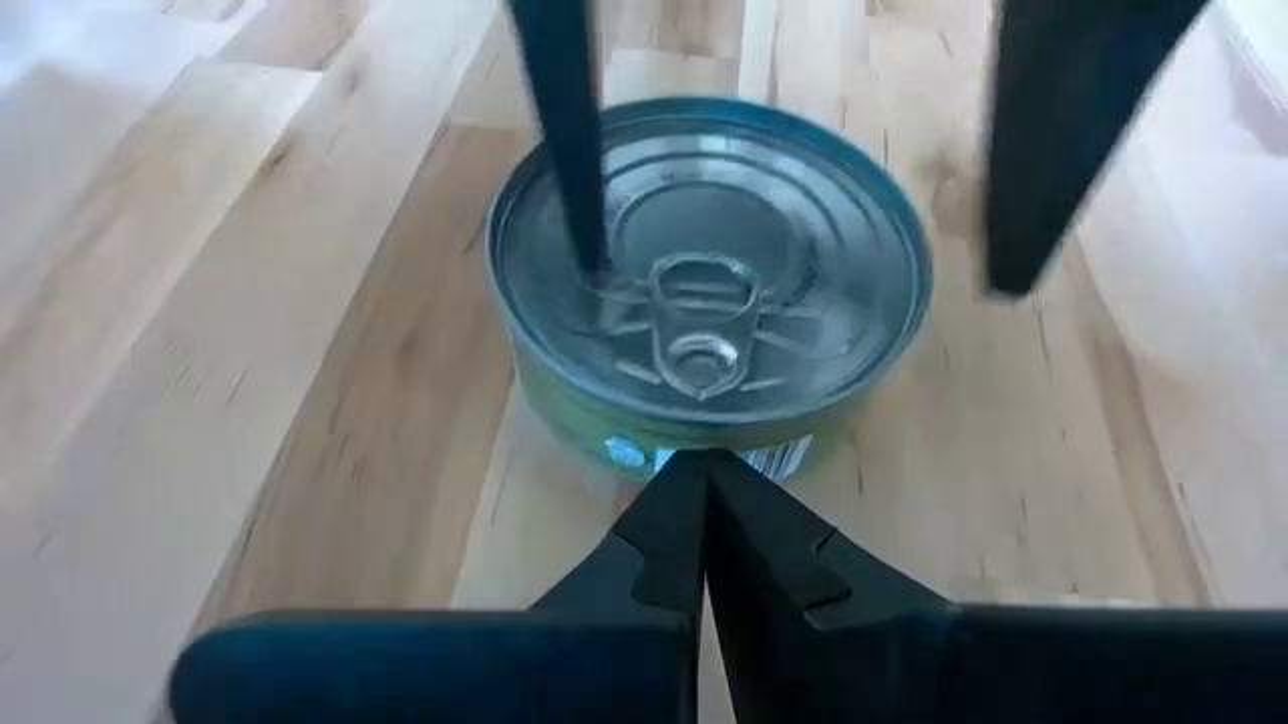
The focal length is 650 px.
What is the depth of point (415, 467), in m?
0.132
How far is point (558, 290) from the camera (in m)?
0.118
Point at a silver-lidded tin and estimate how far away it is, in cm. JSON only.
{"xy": [749, 320], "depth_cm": 11.7}
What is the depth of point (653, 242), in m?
0.125
